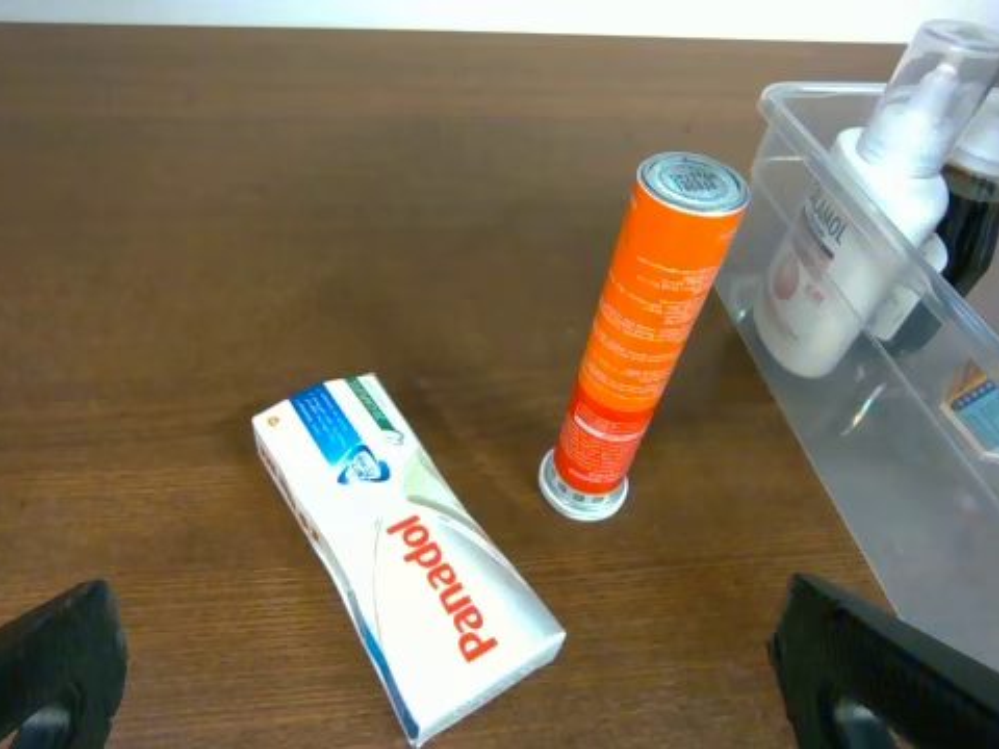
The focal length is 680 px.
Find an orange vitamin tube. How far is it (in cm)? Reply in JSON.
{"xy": [692, 194], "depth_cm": 16.0}
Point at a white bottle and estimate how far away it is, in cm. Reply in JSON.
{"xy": [835, 269], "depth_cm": 26.8}
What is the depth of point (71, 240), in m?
0.35
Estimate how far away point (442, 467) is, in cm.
26.9
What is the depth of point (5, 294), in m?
0.32
